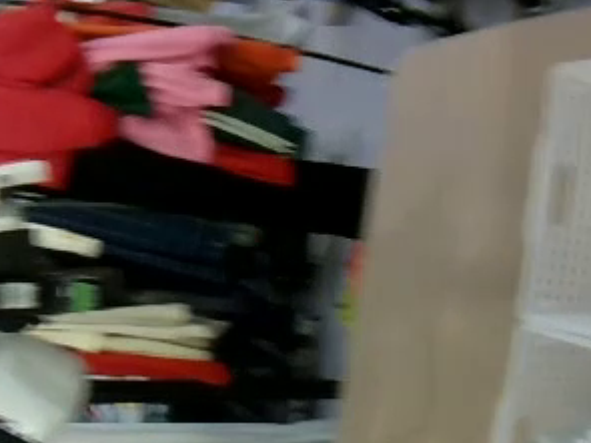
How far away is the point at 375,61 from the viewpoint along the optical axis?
2.87 m

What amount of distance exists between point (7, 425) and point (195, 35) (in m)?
1.33

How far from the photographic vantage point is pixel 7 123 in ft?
5.57

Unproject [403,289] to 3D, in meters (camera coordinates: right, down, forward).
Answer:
(0.133, 0.083, 0.888)

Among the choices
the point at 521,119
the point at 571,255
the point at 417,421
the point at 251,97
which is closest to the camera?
the point at 571,255

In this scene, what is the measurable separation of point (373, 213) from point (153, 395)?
4.307 feet

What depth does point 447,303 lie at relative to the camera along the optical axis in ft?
2.61

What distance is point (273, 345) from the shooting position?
121.87 inches

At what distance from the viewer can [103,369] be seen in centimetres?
191.0

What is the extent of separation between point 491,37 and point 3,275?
562mm

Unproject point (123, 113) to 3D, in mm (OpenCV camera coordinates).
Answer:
(-420, -271, 1749)

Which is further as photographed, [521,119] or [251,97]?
[251,97]

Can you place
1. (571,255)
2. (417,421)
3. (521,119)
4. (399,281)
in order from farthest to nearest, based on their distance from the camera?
(399,281) → (417,421) → (521,119) → (571,255)

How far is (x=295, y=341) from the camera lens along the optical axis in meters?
3.20

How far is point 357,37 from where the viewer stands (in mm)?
3050

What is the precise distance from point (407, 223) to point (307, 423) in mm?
1801

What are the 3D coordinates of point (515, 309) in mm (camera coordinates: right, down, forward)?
(216, 83, 688)

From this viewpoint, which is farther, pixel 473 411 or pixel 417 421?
pixel 417 421

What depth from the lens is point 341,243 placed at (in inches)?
119.05

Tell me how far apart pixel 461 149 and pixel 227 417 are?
6.846 ft

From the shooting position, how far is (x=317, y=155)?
326.8 cm

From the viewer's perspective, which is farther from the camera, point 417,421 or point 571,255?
point 417,421

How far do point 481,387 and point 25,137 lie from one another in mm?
1355
